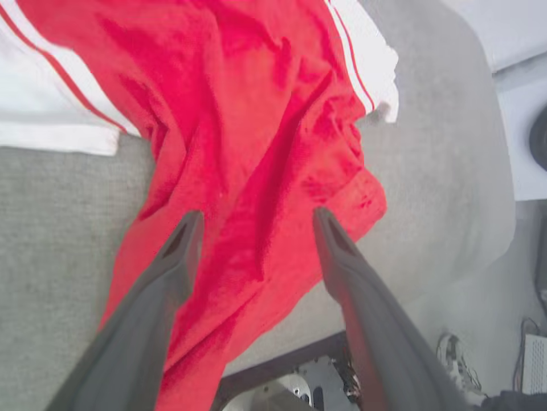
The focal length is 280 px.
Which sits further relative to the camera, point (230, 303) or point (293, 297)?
point (293, 297)

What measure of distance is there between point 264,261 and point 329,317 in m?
0.100

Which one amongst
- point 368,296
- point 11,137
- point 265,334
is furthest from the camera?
point 265,334

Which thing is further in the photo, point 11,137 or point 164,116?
point 164,116

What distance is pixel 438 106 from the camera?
37.7 centimetres

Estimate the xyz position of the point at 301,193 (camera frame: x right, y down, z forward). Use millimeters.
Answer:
(24, -10, 237)

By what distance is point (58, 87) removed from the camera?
0.154m

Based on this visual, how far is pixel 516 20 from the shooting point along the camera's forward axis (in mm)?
727

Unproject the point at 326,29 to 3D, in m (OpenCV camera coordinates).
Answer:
(0.051, -0.167, 0.259)

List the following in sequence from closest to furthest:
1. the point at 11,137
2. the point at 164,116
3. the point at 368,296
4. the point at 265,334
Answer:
the point at 368,296
the point at 11,137
the point at 164,116
the point at 265,334

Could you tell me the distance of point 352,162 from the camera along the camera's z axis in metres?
0.261

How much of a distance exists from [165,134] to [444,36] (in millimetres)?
474

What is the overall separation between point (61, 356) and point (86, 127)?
0.132 metres

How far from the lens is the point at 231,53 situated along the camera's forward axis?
0.211 meters

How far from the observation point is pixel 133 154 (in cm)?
17.6

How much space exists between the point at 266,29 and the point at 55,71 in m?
0.151

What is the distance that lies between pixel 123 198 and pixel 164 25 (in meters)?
0.121

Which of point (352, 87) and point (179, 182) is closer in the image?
point (179, 182)

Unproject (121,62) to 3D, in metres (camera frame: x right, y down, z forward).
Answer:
(-0.098, -0.092, 0.173)

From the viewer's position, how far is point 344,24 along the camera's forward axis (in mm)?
277

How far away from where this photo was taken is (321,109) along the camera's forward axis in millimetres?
251

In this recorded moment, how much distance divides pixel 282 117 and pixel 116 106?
0.408ft

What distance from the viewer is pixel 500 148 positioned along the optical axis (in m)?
0.493
